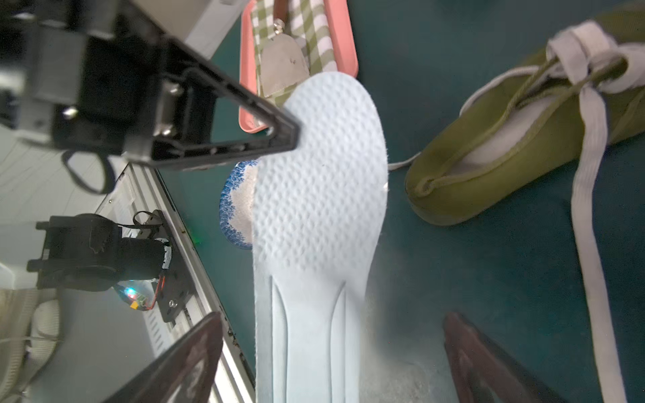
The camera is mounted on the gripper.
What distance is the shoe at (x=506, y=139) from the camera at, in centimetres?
About 18.7 centimetres.

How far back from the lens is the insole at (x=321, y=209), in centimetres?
About 13.7 centimetres.

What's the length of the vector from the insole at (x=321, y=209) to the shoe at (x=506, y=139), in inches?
About 6.6 inches.

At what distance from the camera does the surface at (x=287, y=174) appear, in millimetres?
About 140 millimetres.

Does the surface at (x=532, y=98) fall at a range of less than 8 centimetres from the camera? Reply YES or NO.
NO.

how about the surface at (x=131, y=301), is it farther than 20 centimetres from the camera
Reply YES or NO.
YES.

